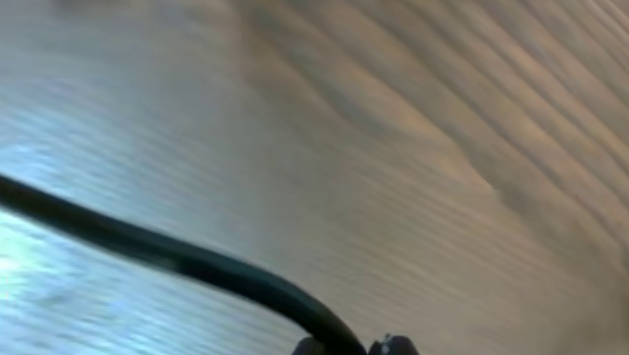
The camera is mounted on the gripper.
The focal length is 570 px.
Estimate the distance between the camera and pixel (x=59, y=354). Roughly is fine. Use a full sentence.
The image puts pixel (x=59, y=354) at a depth of 22 centimeters.
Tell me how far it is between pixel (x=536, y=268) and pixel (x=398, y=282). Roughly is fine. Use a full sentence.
The estimated distance from pixel (x=398, y=282) to pixel (x=536, y=268) is 7 centimeters.
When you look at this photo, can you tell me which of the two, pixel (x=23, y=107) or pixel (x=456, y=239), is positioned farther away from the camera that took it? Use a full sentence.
When pixel (x=23, y=107) and pixel (x=456, y=239) are compared by camera distance, the farther is pixel (x=456, y=239).
